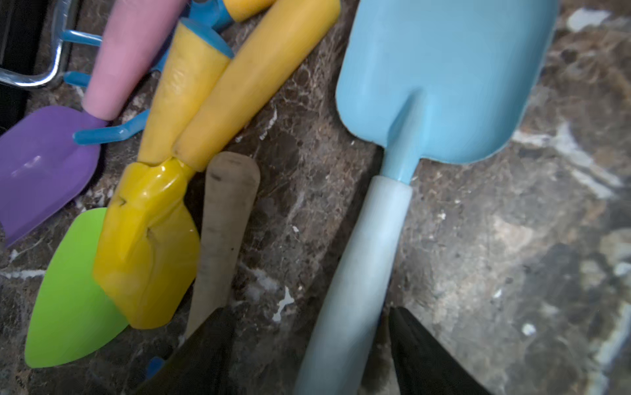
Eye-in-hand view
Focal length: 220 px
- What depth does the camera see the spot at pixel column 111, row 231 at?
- Roughly 11.1 cm from the viewpoint.
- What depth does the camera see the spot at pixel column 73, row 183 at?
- Roughly 14.8 cm from the viewpoint.
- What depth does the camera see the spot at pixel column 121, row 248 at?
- Roughly 11.0 cm from the viewpoint.
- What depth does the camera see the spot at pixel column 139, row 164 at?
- Roughly 10.9 cm from the viewpoint.
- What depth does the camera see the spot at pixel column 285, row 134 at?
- Roughly 12.1 cm from the viewpoint.
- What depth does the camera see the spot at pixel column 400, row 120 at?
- Roughly 10.1 cm from the viewpoint.
